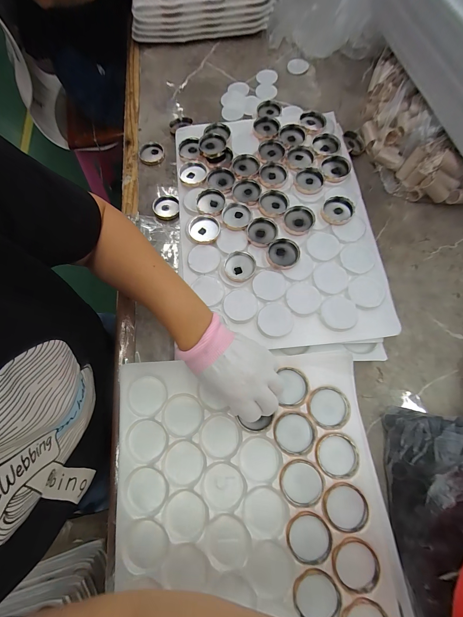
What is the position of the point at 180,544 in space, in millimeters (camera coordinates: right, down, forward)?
(-60, 276, 261)

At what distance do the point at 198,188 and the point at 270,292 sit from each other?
22.3 centimetres

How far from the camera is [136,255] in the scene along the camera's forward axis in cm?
29.5

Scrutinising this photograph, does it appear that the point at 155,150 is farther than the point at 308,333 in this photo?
Yes

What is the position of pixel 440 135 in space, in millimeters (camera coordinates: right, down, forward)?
(314, -257, 450)

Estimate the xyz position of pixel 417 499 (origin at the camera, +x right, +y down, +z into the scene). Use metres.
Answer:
(0.207, 0.217, 0.283)

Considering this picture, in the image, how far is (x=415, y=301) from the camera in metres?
0.425

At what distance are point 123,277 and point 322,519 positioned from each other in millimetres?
367

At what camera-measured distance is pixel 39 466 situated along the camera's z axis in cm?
19.7

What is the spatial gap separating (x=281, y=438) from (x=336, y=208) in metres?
0.368

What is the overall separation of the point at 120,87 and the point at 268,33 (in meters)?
0.377

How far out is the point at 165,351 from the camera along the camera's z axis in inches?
14.72

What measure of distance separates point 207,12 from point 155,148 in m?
0.368

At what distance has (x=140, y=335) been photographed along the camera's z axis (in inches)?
15.07

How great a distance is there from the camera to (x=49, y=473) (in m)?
0.206

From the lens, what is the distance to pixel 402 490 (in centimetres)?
29.5

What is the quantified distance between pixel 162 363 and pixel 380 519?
1.046 feet

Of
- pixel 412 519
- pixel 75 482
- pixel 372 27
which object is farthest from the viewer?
pixel 372 27

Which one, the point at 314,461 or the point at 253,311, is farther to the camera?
the point at 253,311

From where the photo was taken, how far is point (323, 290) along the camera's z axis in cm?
39.9

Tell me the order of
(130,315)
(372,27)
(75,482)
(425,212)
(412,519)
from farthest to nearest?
(372,27) > (425,212) > (130,315) > (412,519) > (75,482)

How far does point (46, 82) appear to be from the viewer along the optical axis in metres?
0.891

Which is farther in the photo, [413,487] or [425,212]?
[425,212]
